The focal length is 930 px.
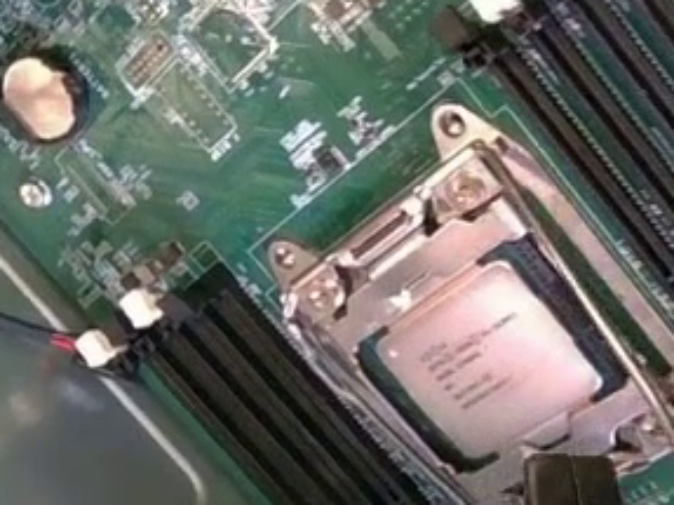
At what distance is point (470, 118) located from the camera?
197 millimetres

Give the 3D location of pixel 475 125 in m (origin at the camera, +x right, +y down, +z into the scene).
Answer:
(0.030, -0.027, 0.197)

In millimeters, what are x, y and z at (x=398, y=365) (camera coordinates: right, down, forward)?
(15, 27, 222)

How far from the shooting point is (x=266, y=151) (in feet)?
0.731

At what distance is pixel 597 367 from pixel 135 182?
123mm

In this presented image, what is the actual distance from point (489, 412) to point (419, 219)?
0.049 m

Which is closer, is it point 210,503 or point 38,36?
point 38,36

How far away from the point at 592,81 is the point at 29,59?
135 millimetres

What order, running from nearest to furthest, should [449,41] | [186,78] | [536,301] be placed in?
[449,41], [536,301], [186,78]

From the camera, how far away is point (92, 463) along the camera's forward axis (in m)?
0.246

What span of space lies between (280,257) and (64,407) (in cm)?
6.9

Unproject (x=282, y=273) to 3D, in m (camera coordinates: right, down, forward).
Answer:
(-0.012, 0.005, 0.234)

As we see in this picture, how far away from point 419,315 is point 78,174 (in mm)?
97

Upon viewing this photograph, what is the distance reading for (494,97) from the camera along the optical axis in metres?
0.194

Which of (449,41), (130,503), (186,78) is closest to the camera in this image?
(449,41)

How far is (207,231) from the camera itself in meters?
0.239

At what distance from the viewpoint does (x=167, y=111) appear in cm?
22.9

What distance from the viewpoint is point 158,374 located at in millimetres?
258

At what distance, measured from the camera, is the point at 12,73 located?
237mm

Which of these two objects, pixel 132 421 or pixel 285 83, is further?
pixel 132 421

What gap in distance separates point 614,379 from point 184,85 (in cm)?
12.0

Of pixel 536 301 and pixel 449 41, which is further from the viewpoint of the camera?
pixel 536 301

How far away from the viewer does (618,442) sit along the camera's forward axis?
0.689ft
